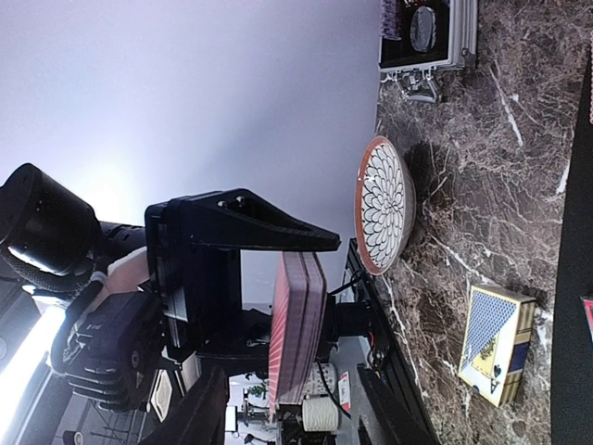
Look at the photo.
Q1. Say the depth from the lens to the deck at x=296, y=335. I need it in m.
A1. 0.120 metres.

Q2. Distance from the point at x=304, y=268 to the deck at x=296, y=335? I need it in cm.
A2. 2.9 centimetres.

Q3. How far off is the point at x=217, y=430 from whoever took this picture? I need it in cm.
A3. 8.3 centimetres.

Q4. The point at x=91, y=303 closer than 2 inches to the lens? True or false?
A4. False.

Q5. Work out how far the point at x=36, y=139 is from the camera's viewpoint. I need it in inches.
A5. 21.7 inches.

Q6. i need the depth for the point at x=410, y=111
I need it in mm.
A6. 407 millimetres.

